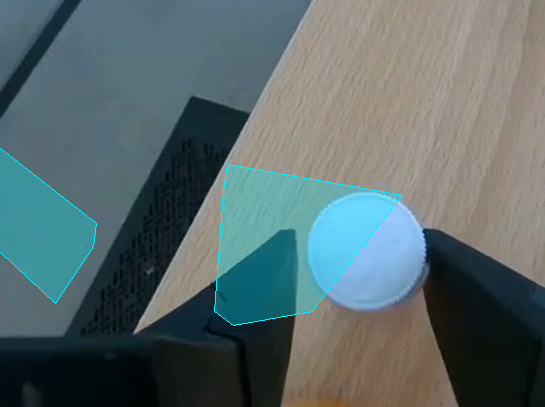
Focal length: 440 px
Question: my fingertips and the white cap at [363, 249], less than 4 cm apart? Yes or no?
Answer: Yes

